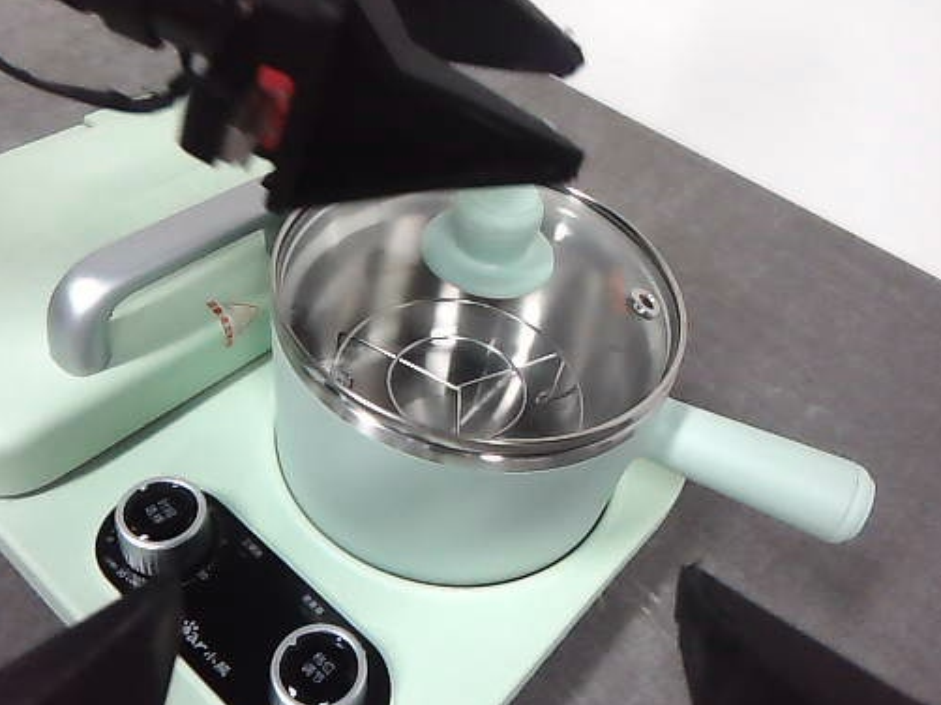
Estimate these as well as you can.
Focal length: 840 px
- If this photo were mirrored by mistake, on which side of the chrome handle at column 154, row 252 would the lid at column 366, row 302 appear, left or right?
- Left
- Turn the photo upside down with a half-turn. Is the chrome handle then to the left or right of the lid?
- Right
